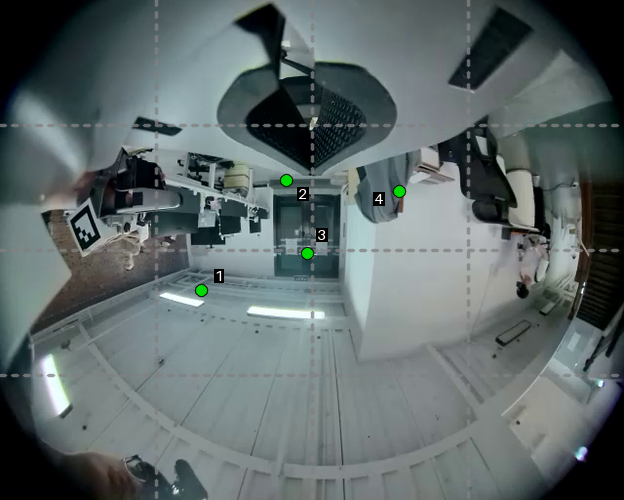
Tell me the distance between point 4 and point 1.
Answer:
436 cm
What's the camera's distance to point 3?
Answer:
419 cm
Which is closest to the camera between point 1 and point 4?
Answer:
point 4
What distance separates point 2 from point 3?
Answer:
206 cm
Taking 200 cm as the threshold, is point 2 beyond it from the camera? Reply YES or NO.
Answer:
YES
